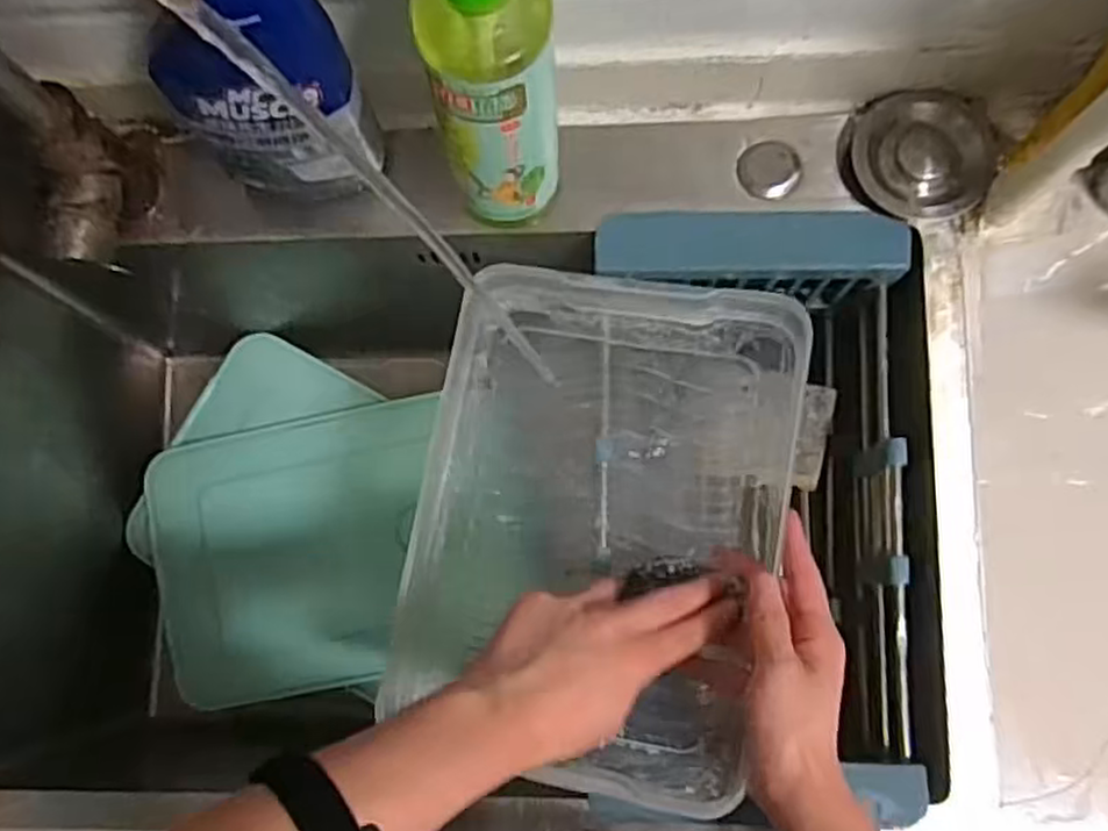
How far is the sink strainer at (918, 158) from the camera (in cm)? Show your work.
Endpoints: (836, 157), (1000, 157)
Actual span: about 10.1 cm
Apparent span = 1000 - 836 = 164 px
Focal length: about 820 px
Distance = focal length * actual span / apparent span = 820 * 10.1 / 164 = 50.5 cm
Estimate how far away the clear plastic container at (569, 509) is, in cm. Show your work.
Endpoints: (639, 281), (561, 790)
Actual span: about 32.7 cm
Apparent span = sqrt((639 - 561)^2 + (790 - 281)^2) = 515 px
Distance = focal length * actual span / apparent span = 820 * 32.7 / 515 = 52.1 cm
